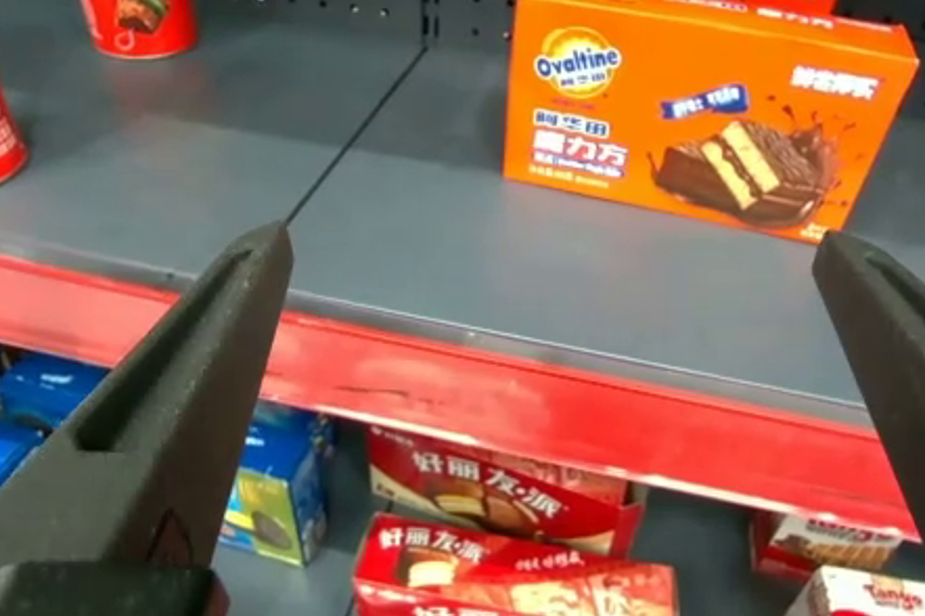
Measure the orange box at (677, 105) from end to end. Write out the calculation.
True size: about 17.6 cm
Opposite edges: (508, 79), (882, 138)
Apparent size = sqrt((882 - 508)^2 + (138 - 79)^2) = 379 px
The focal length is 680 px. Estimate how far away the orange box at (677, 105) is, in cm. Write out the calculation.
Distance = focal length * true size / apparent size = 680 * 17.6 / 379 = 31.6 cm
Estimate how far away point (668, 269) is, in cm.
31.8
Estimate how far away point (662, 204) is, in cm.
35.1
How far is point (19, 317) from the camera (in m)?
0.319
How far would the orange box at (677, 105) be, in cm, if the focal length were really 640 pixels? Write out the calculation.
Distance = focal length * true size / apparent size = 640 * 17.6 / 379 = 29.7 cm
